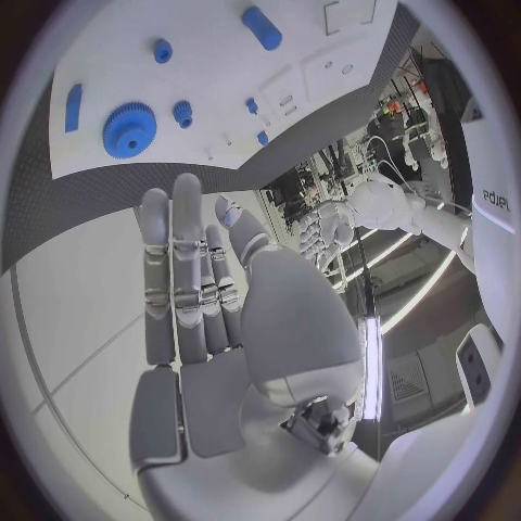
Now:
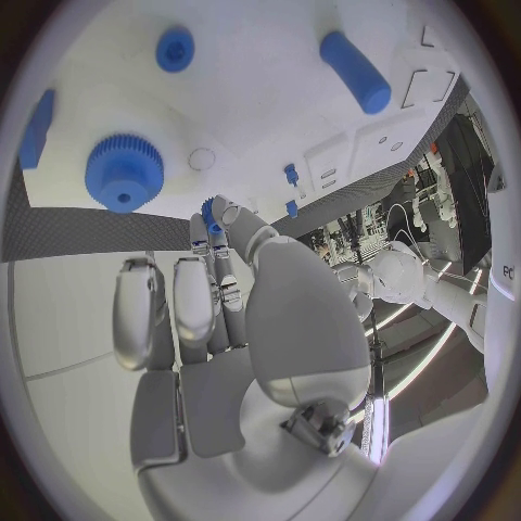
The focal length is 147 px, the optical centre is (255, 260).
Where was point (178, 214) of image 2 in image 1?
[166, 158]
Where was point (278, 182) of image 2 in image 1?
[243, 116]
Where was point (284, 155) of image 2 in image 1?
[243, 92]
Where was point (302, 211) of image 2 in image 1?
[275, 142]
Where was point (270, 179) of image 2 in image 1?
[236, 113]
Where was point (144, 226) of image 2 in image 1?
[141, 176]
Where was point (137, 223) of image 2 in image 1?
[135, 174]
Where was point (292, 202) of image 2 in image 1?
[262, 133]
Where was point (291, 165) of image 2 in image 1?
[250, 99]
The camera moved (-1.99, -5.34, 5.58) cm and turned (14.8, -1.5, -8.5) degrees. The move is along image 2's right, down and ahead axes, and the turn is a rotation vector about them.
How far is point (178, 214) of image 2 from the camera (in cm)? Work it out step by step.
Match in image 1: (166, 158)
Lens distortion: too large to triangulate
Depth ≈ 18.1 cm
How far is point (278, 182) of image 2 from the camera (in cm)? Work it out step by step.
Match in image 1: (243, 116)
Lens distortion: too large to triangulate
Depth ≈ 19.4 cm
